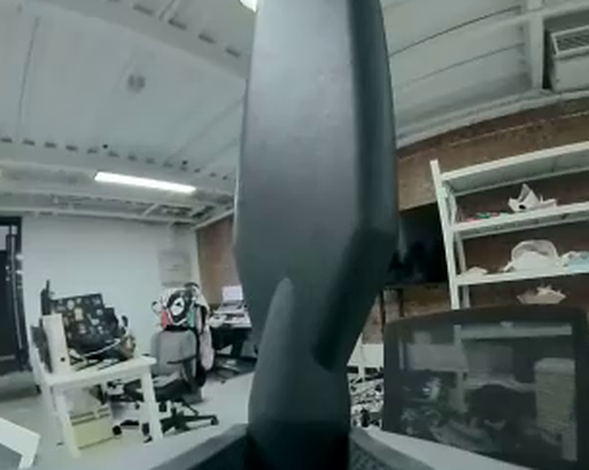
Which sits in front relative to the camera, point (130, 165) or point (223, 275)?
Looks like point (130, 165).
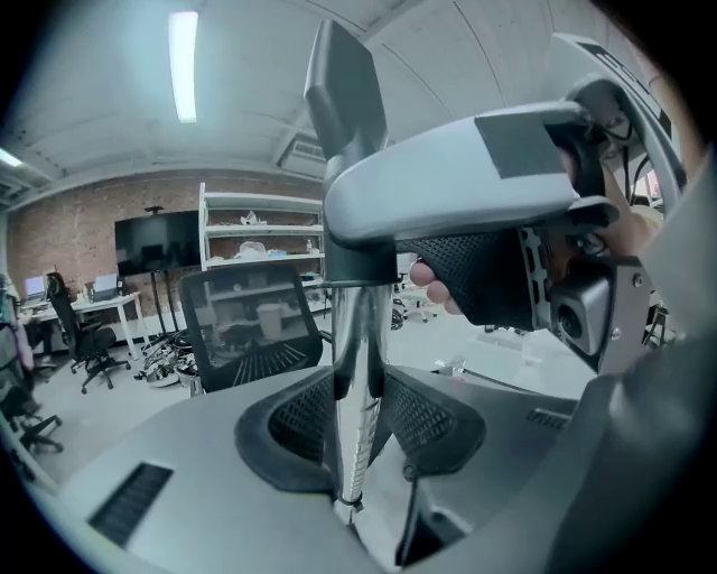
Which sits in front relative to the camera, point (343, 366) or point (236, 178)?
Looks like point (343, 366).
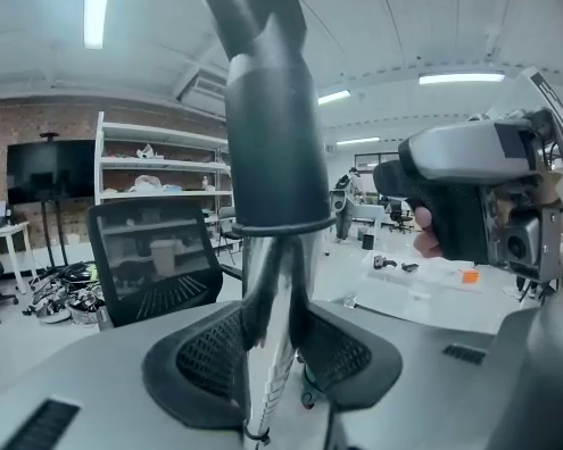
Which sits in front relative to the camera, point (140, 243) or point (151, 91)?
Looks like point (140, 243).
